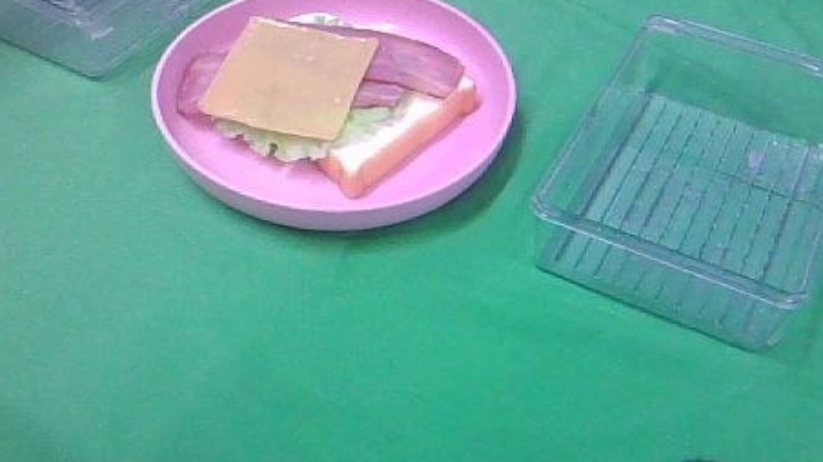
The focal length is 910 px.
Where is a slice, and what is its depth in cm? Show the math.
Pixel: (359, 162)
Edges: (391, 117), (418, 151)
Span in pixels = √((418 - 391)² + (151 - 117)²) = 43 px
Actual span ≈ 2.4 cm
Depth = focal length × actual span / span in pixels = 910 × 2.4 / 43 = 50.8 cm
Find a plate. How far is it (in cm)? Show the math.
Pixel: (295, 195)
Edges: (153, 104), (514, 104)
Span in pixels = 514 - 153 = 361 px
Actual span ≈ 19.8 cm
Depth = focal length × actual span / span in pixels = 910 × 19.8 / 361 = 49.9 cm
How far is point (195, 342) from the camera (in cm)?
43.0
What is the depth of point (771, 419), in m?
0.414
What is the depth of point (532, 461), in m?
0.396
